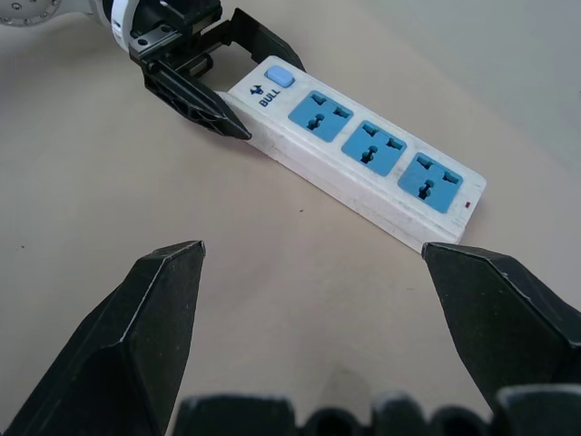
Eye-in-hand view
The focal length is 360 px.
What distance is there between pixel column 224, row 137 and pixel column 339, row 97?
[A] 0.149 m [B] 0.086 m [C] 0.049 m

B

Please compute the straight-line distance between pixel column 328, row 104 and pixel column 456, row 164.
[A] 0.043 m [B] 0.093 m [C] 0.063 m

B

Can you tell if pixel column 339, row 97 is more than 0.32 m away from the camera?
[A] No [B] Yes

A

